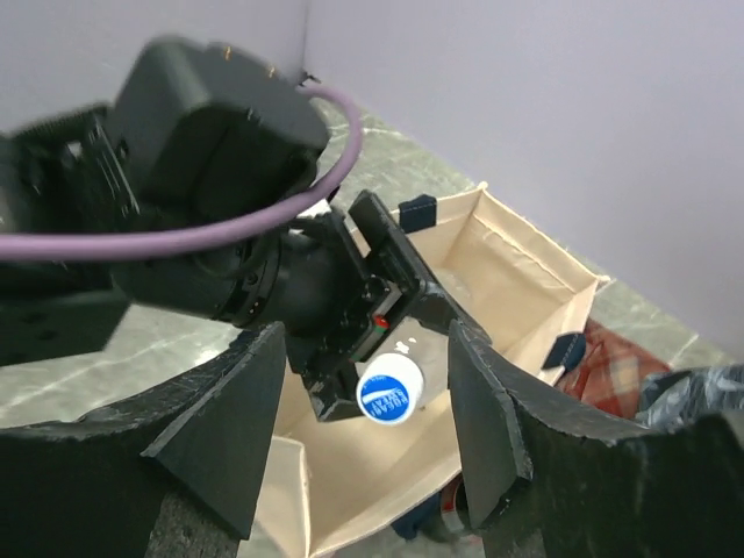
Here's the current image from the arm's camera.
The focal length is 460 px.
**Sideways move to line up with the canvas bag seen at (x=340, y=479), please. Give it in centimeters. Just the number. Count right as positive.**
-4.2

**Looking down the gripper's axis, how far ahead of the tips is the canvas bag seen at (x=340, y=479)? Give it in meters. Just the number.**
0.073

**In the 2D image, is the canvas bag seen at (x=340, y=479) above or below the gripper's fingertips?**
below

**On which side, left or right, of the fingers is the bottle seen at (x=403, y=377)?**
right

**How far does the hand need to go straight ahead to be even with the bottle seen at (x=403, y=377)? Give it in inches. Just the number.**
0.9

